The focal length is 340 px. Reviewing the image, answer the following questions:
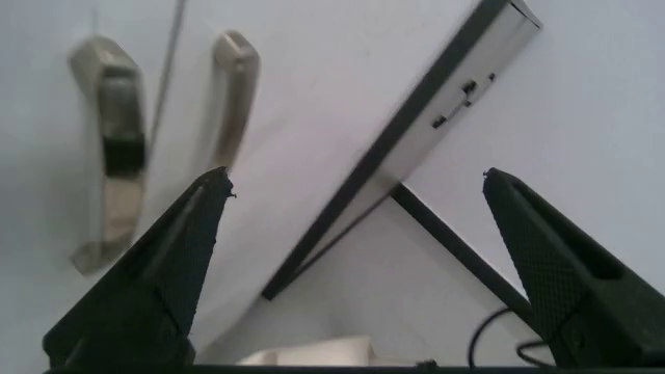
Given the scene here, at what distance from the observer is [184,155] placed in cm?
18.1

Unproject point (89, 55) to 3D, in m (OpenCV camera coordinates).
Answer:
(-0.076, -0.043, 0.106)

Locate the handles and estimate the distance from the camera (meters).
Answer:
(114, 156), 0.131 meters

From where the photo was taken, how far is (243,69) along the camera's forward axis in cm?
16.7

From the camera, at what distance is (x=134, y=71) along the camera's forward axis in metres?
0.12

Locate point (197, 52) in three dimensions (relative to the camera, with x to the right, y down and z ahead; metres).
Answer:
(-0.057, -0.061, 0.146)

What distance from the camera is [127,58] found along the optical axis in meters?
0.12

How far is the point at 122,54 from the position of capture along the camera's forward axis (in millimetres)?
114

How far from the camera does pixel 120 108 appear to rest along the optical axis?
0.395ft

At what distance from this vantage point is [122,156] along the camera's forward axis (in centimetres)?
13.3

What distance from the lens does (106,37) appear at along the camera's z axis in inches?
4.29

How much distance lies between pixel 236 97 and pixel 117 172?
0.229ft

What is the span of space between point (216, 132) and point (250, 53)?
50 millimetres
